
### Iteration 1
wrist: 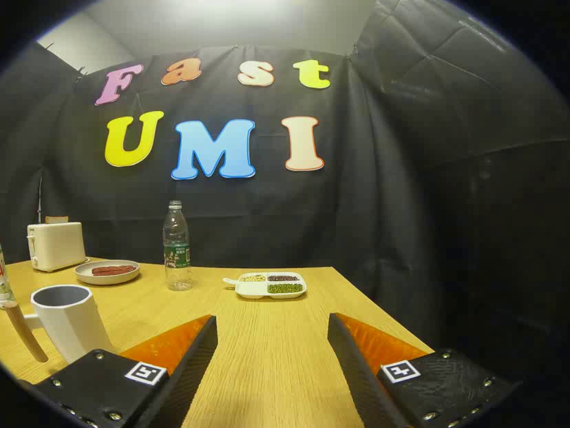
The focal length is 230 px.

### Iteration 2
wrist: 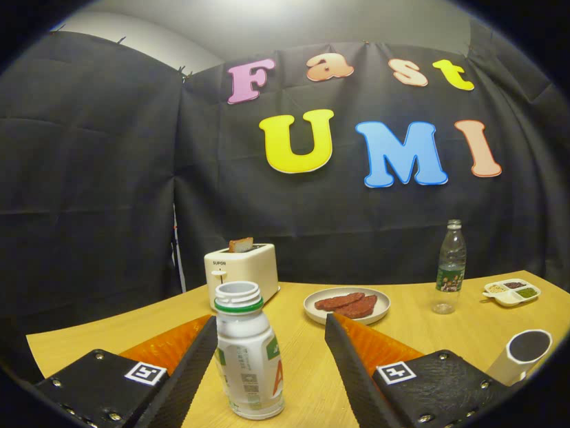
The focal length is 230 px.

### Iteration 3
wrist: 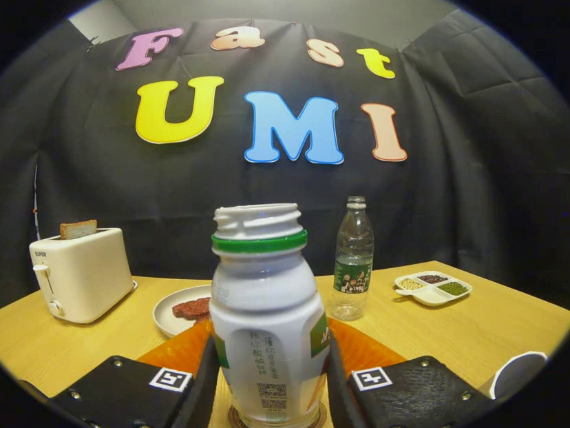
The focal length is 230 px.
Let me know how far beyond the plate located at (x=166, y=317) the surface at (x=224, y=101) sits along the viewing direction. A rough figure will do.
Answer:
0.40m.
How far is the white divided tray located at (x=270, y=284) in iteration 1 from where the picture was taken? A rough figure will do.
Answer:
0.44m.
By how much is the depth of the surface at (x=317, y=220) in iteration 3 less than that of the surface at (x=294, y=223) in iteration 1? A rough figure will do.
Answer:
0.17m.
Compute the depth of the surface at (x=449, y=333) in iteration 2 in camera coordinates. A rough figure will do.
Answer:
0.25m.
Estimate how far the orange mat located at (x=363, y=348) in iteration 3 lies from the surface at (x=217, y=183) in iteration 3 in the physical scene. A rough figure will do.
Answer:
0.63m.
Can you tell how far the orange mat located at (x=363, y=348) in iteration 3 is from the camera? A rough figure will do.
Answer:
0.09m.
